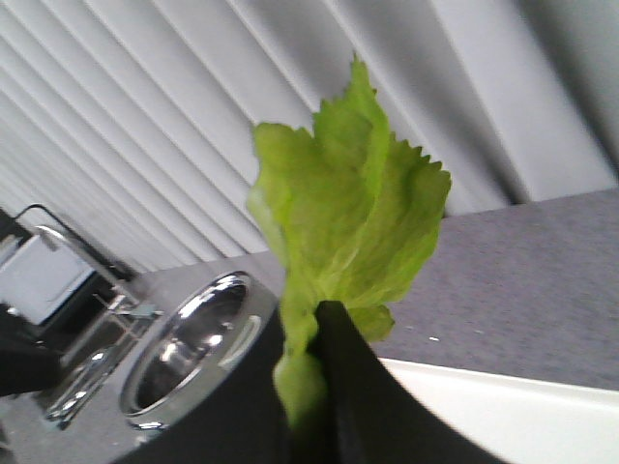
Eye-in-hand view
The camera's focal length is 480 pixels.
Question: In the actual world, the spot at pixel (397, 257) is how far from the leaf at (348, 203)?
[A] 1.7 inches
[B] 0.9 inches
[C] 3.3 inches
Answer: A

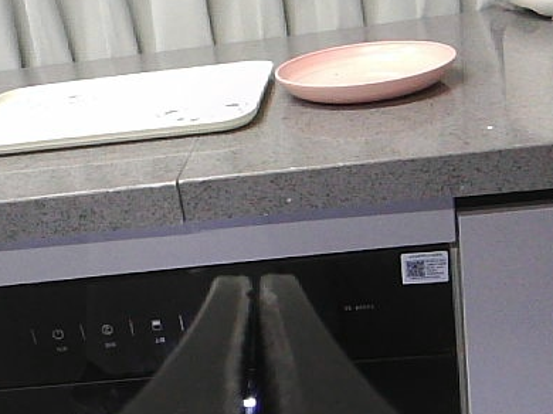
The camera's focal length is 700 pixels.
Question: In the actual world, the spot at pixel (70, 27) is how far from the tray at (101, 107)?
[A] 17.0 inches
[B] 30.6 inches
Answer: A

